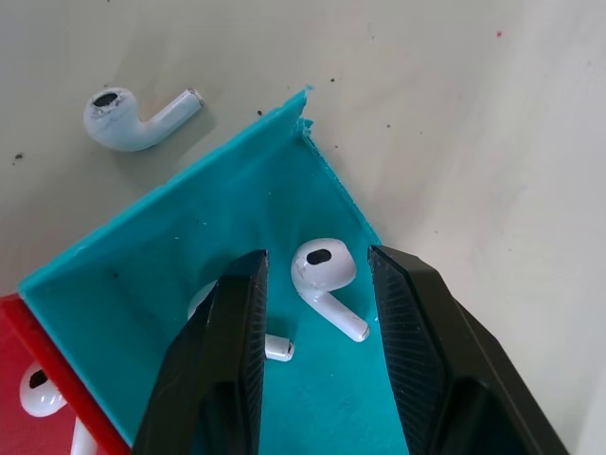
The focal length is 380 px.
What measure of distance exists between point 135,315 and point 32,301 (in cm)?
3.4

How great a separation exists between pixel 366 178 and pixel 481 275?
0.216ft

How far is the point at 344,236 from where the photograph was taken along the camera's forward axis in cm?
14.6

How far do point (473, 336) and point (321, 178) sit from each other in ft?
0.295

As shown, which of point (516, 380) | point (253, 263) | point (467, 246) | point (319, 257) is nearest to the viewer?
point (516, 380)

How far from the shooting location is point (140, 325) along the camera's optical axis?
0.117m

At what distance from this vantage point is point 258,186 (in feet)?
0.448

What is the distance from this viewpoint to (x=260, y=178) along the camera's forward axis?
0.447 ft

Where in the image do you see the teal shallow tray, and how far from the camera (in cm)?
(143,285), 12.3 cm

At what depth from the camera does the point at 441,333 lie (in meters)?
0.064

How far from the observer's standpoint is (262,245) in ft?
0.430

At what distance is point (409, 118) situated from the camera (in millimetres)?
164

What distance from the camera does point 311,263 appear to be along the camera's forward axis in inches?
4.92

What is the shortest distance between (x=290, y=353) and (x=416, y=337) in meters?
0.076

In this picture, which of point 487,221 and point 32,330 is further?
point 487,221

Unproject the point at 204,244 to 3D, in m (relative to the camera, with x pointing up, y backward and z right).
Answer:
(-0.006, -0.130, -0.033)

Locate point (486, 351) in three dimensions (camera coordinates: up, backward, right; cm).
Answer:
(-2.1, -6.3, 3.2)

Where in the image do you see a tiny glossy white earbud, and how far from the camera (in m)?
(324, 275), 0.124 m

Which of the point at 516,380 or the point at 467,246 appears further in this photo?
the point at 467,246
